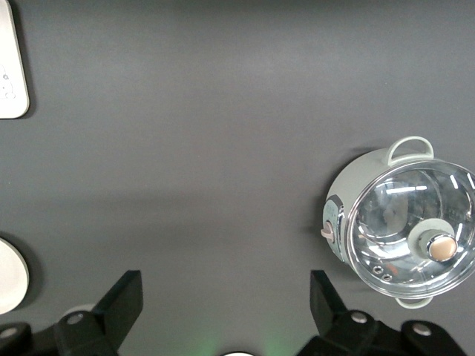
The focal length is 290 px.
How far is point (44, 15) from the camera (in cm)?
50.6
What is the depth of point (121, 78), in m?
0.530
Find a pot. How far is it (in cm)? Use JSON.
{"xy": [399, 219], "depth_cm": 55.3}
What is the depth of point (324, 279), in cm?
13.3
